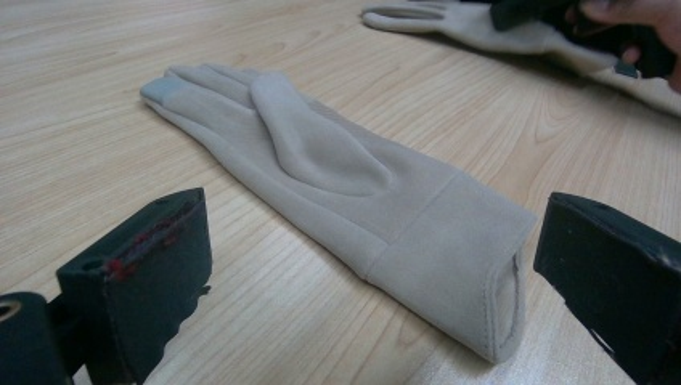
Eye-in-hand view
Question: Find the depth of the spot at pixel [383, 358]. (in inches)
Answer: 5.0 inches

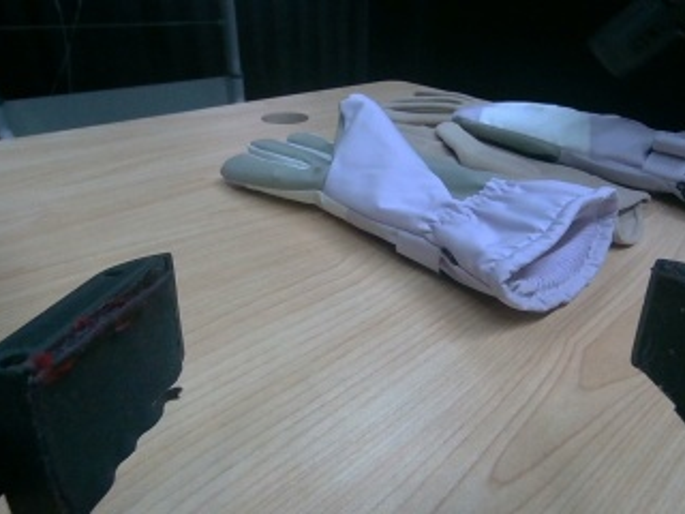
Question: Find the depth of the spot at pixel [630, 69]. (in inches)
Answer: 11.3 inches

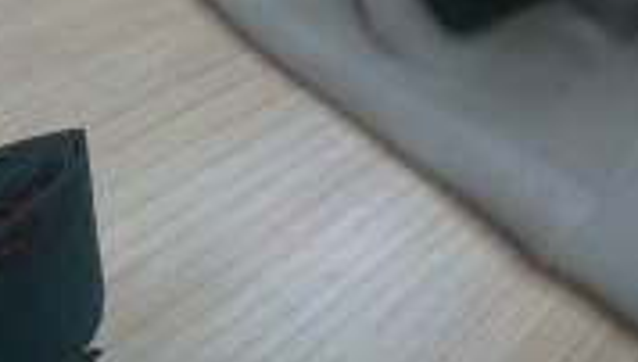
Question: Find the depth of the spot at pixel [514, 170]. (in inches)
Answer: 6.7 inches

